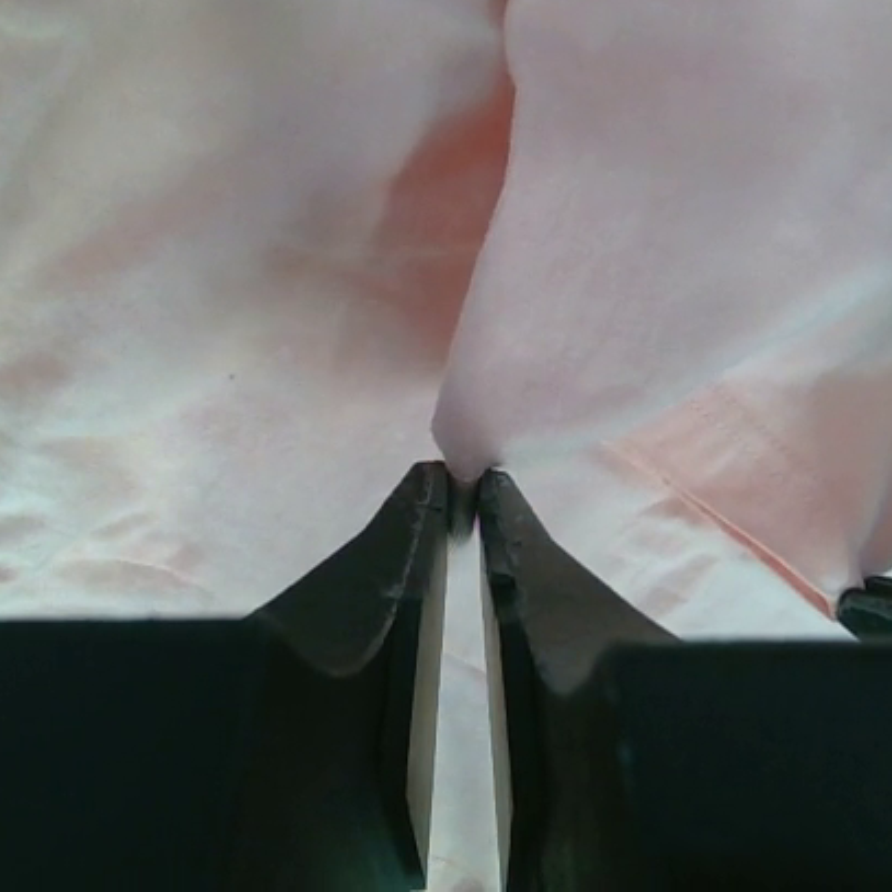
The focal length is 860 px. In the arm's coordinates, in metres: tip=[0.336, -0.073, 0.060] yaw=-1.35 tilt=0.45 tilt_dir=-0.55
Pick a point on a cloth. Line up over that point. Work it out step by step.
Cloth: at (717, 178)
Where the gripper would land: (448, 454)
Error right in the picture ≈ 0.069 m
Error up in the picture ≈ 0.036 m
Picture right, in the arm's axes = (cos(yaw), sin(yaw)) = (cos(-1.35), sin(-1.35)) = (0.219, -0.976)
Picture up, in the arm's axes = (-sin(yaw), cos(yaw)) = (0.976, 0.219)
Move = error right × picture right + error up × picture up = 0.069 × (0.219, -0.976) + 0.036 × (0.976, 0.219) = (0.050, -0.059) m
Target = tip + move = (0.336, -0.073) + (0.050, -0.059) = (0.386, -0.132) m
Length of the move = √(0.050² + (-0.059)²) = 0.077 m
Lined up before the move (within 0.02 m)? 0.077 ≥ 0.02, so no
